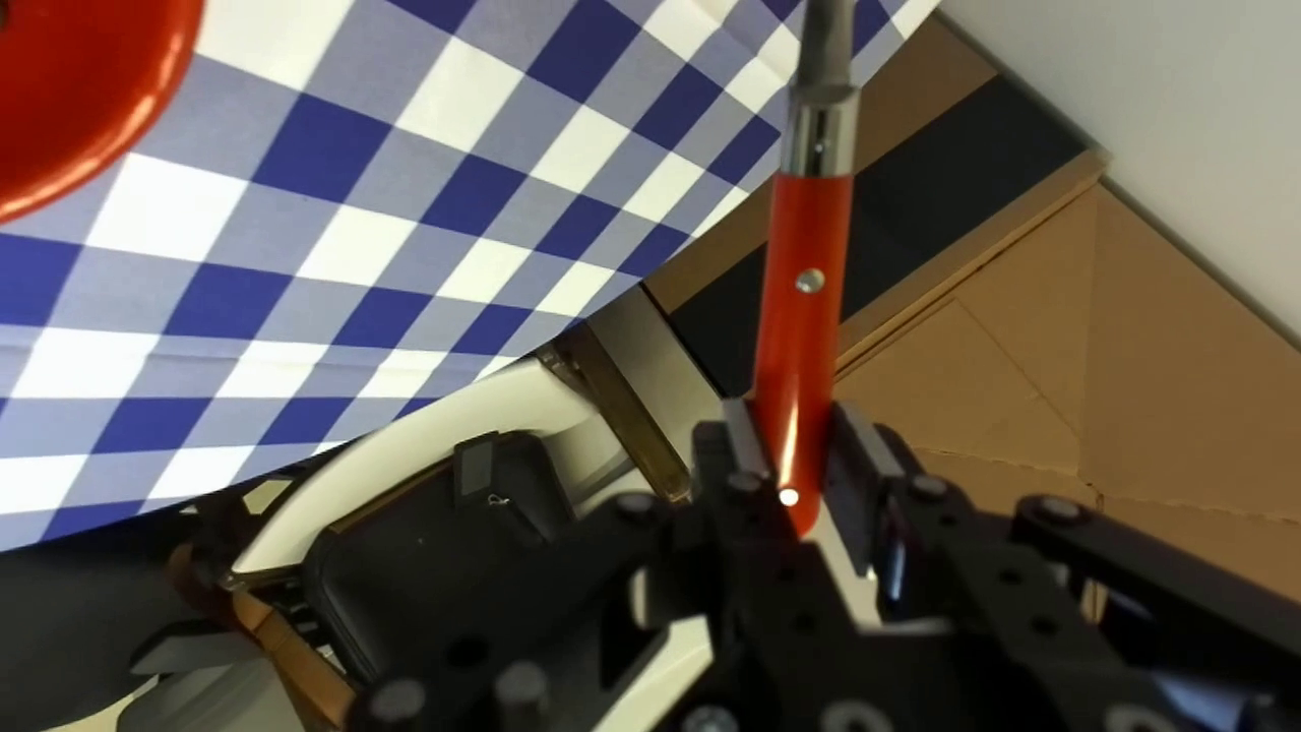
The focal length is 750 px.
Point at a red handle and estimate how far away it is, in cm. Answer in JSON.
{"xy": [810, 199], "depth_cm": 14.3}
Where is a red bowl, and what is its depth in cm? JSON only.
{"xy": [93, 52], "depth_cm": 19.0}
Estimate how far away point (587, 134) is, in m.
0.363
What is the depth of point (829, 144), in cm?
13.9
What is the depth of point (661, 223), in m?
0.460
